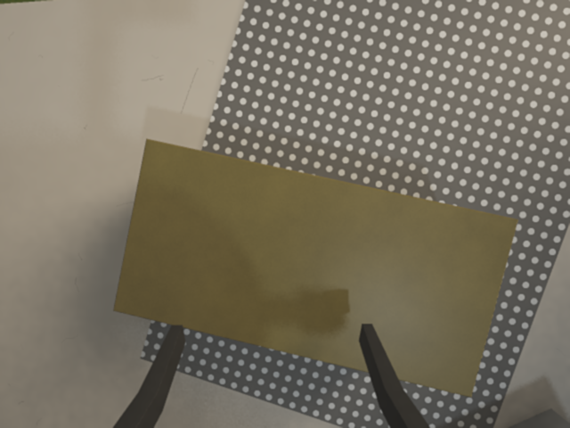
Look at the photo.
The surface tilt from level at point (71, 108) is 0 deg.
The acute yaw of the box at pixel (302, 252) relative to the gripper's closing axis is 12 deg.
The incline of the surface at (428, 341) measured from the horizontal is 0 deg.
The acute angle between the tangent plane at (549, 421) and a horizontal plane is 90 deg.
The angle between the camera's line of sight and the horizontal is 86 deg.
